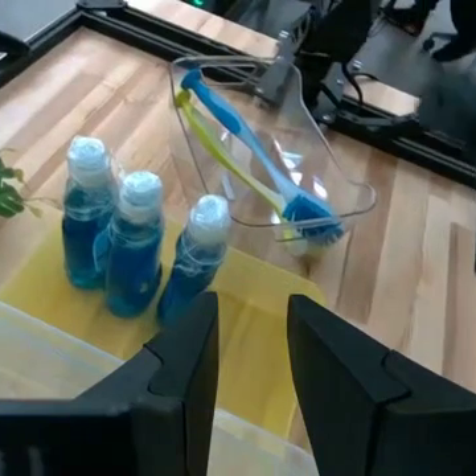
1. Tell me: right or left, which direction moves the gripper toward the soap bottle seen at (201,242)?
Left
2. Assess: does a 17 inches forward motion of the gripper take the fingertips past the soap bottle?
Yep
